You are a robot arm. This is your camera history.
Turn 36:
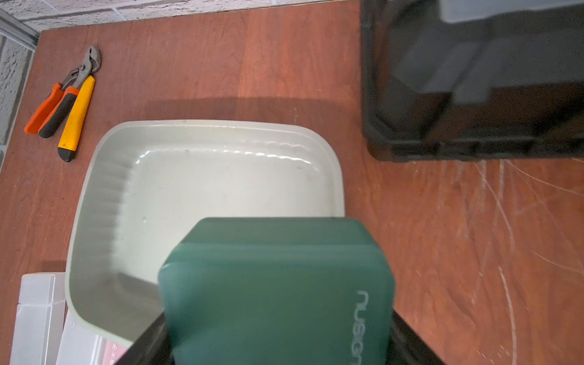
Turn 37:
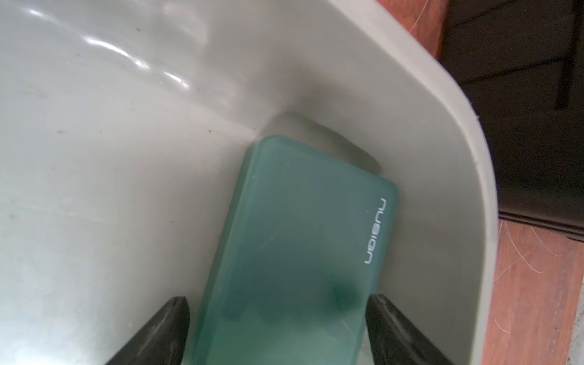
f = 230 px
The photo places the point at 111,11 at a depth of 7.4 centimetres.
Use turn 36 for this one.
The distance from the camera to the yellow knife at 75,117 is 41.4 centimetres.
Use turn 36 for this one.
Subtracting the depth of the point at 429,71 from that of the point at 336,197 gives 11.7 centimetres.
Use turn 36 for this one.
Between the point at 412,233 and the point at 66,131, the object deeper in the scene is the point at 66,131.
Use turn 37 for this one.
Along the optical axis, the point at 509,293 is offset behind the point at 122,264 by 17.1 centimetres.
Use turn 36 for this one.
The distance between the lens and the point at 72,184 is 40.7 centimetres.
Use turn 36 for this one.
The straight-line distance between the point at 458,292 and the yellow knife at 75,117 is 64.1 centimetres.
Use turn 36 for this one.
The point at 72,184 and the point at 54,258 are 12.3 centimetres apart.
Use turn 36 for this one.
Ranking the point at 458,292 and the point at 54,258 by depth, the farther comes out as the point at 54,258.
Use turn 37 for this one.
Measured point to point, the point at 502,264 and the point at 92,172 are 33.2 centimetres apart.
